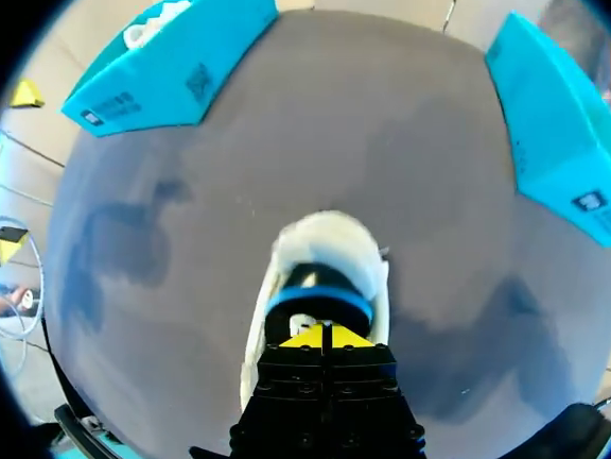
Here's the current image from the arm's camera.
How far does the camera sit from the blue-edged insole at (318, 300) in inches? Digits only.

4.1

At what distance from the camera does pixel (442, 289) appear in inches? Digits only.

6.9

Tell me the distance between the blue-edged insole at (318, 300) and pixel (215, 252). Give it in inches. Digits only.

5.6

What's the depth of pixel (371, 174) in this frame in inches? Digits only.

8.0

